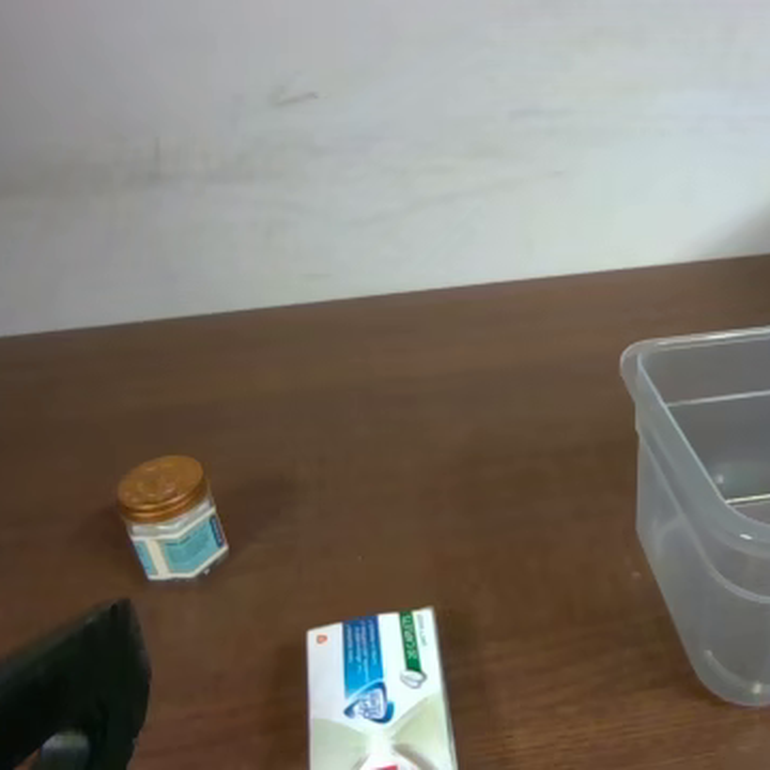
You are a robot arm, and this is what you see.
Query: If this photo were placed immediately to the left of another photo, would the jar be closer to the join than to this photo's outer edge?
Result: no
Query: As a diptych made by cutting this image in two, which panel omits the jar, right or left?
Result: right
